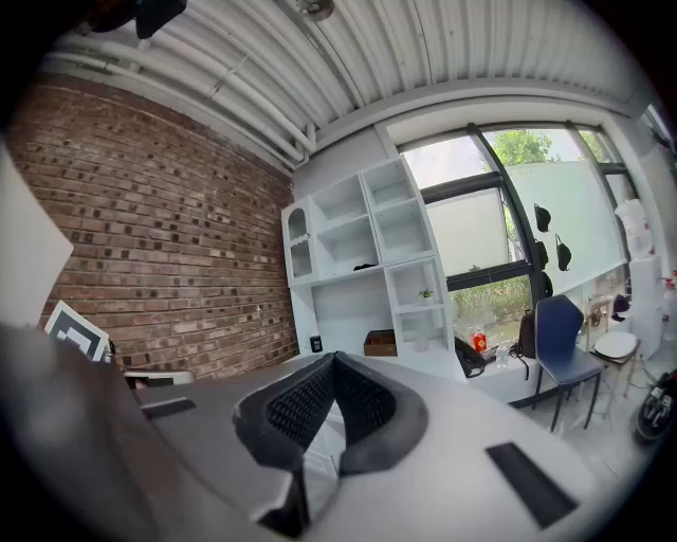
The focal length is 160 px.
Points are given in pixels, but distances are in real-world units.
I'd like to know the distance between the point at x=461, y=219 and the point at x=343, y=211. A rough figure will do.
1.08 metres

Identify the one closer to the camera: the point at x=343, y=211 or the point at x=430, y=358.
The point at x=430, y=358 is closer to the camera.

Looking at this photo, what's the depth of the point at x=275, y=178? A rough figure will do.
It's 1.38 metres away.

The point at x=413, y=240 closer than 0.6 metres to the lens?
no

I'd like the distance from the camera to the point at x=480, y=236. A rough figure will do.
1.11 metres or so.

How far would I have to move to get from the point at x=275, y=178 to the point at x=253, y=303 in a straight line? A rough figure will do.
Roughly 1.20 metres.

